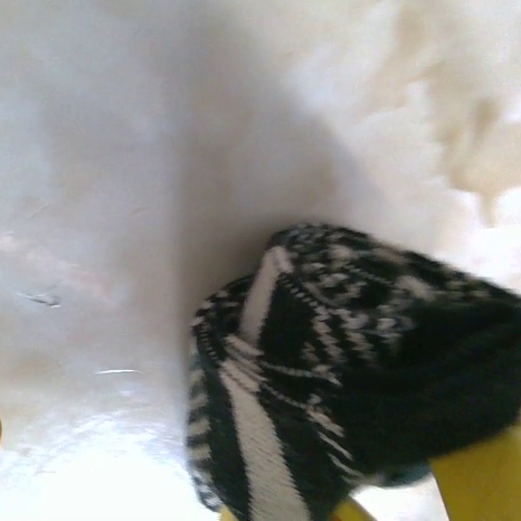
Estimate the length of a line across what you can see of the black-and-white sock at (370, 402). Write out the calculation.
Real size ≈ 5.9 cm
Endpoints: (192, 336), (478, 442)
Size in pixels = √((478 - 192)² + (442 - 336)²) = 305 px
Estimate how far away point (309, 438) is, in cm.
7.9
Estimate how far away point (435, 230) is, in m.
0.13
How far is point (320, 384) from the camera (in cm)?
7.7
